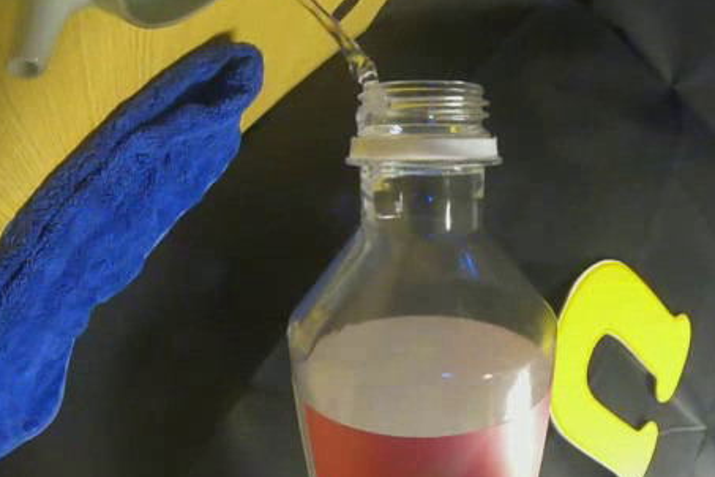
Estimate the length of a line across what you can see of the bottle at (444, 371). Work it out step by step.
Real span ≈ 4.9 cm
Endpoints: (294, 371), (551, 371)
Span in pixels = 551 - 294 = 257 px
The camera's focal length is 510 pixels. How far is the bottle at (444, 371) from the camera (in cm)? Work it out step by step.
Distance from the camera = focal length * real span / span in pixels = 510 * 4.9 / 257 = 9.7 cm
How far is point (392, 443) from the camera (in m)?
0.09
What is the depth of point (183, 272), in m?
0.47
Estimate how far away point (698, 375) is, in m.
0.81
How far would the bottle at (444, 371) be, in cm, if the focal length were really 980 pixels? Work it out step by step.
Distance from the camera = focal length * real span / span in pixels = 980 * 4.9 / 257 = 18.7 cm
